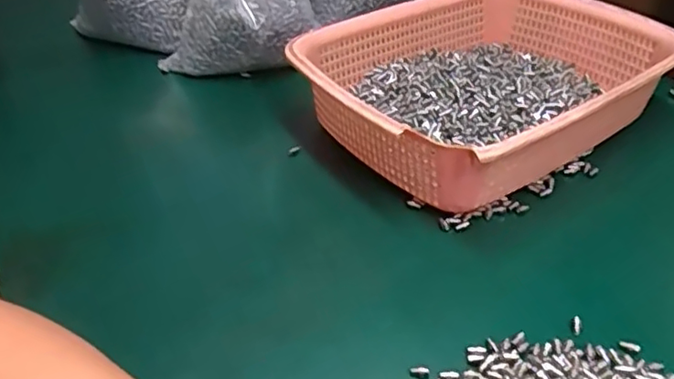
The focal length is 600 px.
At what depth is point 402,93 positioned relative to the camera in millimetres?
504

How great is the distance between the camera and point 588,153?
485mm

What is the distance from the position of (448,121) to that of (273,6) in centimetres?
19.4

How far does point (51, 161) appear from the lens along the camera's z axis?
65.3 cm

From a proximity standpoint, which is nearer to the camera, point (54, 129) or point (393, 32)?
point (393, 32)

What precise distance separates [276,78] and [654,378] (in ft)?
1.293

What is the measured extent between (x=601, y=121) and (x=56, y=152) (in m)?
0.542

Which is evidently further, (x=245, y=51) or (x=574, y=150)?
(x=245, y=51)

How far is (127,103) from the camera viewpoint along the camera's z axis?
0.624 metres

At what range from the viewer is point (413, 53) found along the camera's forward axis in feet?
1.874

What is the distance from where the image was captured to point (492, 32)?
0.612m

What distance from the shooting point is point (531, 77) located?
527 mm

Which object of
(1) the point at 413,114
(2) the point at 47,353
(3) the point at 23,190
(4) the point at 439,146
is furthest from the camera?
(3) the point at 23,190

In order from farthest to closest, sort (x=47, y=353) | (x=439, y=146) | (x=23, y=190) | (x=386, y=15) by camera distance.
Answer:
(x=23, y=190), (x=386, y=15), (x=439, y=146), (x=47, y=353)

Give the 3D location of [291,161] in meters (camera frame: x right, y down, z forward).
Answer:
(-0.047, -0.029, 0.607)

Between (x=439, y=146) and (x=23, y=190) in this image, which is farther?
(x=23, y=190)

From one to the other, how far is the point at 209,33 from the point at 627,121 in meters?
0.371

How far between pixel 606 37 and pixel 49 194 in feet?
1.974

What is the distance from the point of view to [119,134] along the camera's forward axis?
0.649 m

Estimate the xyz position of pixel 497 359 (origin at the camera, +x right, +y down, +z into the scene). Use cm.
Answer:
(8.5, 9.0, 33.0)

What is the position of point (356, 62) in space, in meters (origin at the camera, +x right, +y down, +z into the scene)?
(0.017, -0.115, 0.534)

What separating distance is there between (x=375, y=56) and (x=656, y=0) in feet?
1.108

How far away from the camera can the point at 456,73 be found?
52.0 cm
